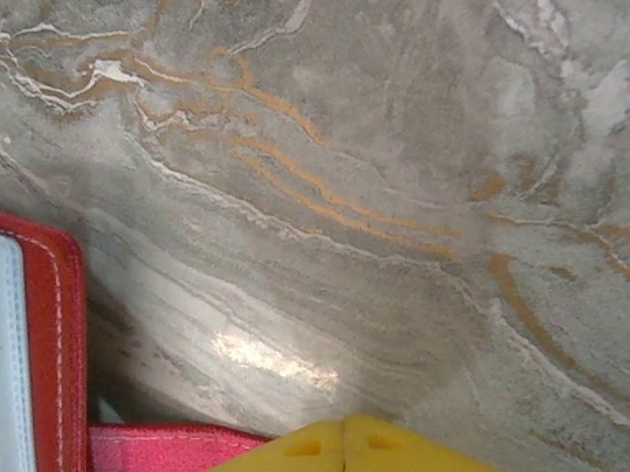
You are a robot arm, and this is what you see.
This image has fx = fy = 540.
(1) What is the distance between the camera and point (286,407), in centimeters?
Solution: 10.1 centimeters
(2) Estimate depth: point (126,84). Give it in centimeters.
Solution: 10.2 centimeters
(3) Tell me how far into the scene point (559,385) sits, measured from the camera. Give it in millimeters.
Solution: 82 millimeters
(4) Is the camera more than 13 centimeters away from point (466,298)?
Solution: No
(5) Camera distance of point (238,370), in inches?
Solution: 4.1 inches
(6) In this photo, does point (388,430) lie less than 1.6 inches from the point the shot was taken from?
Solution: No
